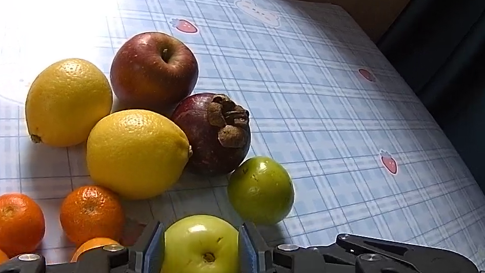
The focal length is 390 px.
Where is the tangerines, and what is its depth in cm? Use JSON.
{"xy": [12, 223], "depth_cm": 18.7}
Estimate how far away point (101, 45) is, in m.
0.340
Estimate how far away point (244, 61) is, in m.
0.406
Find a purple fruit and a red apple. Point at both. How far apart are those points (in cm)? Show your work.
Purple fruit: pixel (210, 133), depth ≈ 25.4 cm
Red apple: pixel (153, 71), depth ≈ 26.7 cm
Difference across the image ≈ 6.0 cm
Depth difference = 26.7 - 25.4 = 1.3 cm
Total distance = √(difference across the image² + depth difference²) = √(6.0² + 1.3²) = 6.1 cm
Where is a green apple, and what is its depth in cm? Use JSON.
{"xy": [208, 270], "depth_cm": 15.8}
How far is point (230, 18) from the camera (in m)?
0.455
